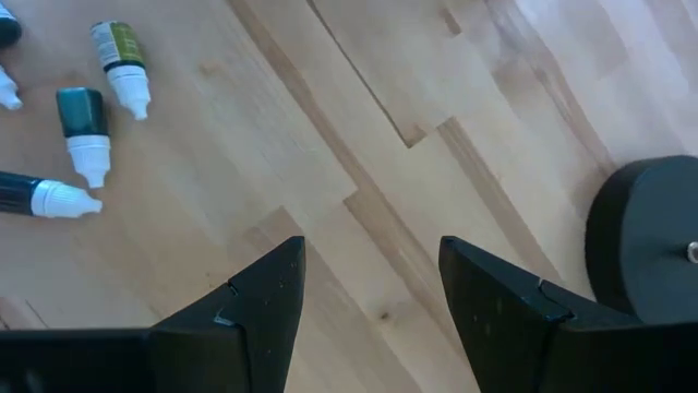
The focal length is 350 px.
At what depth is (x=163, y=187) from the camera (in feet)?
0.63

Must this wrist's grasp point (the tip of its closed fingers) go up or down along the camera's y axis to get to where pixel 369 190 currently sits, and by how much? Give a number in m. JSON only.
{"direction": "up", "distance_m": 0.022}

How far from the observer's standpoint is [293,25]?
0.22m

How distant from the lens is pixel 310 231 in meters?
0.21

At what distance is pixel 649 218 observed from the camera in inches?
10.06

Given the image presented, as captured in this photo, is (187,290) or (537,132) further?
(537,132)

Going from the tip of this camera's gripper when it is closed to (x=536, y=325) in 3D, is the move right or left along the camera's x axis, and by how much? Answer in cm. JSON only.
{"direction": "right", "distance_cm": 2.3}

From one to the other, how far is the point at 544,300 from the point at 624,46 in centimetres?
33.4

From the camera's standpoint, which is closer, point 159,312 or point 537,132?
point 159,312

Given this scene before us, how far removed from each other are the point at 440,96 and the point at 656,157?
18.4 cm

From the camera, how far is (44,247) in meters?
0.17

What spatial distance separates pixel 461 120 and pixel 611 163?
140 millimetres

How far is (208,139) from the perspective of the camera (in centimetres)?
20.0

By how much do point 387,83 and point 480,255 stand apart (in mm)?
169

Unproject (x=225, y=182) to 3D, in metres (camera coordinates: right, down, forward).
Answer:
(-0.070, -0.007, 0.201)

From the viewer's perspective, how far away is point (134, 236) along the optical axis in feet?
0.61

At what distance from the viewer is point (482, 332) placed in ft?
0.27

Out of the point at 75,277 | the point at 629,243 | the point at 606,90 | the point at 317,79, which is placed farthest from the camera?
the point at 606,90

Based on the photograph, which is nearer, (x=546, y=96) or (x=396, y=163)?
(x=396, y=163)

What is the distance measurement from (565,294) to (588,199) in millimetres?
251

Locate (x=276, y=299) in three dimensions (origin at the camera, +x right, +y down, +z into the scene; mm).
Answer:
(-15, 22, 75)

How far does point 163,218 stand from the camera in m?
0.19

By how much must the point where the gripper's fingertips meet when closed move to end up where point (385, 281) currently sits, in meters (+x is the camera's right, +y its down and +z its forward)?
(0.013, 0.035, 0.115)

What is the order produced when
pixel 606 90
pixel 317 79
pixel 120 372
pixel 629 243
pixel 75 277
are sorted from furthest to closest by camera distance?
pixel 606 90, pixel 629 243, pixel 317 79, pixel 75 277, pixel 120 372

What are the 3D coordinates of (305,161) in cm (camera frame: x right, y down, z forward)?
(-2.5, -2.1, 21.4)

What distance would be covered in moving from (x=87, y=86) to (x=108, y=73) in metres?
0.02

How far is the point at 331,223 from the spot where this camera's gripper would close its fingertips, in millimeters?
109
